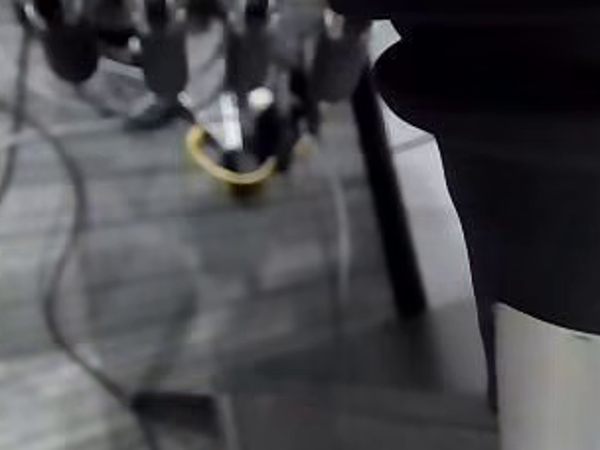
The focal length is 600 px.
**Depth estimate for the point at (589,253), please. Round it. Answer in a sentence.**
In this image, the depth of the point at (589,253) is roughly 8 cm.

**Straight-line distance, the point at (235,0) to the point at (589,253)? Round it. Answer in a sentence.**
Measured in 3D, the distance from the point at (235,0) to the point at (589,253) is 14 cm.

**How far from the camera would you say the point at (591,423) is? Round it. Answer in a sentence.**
Looking through the camera, the point at (591,423) is about 10 cm away.

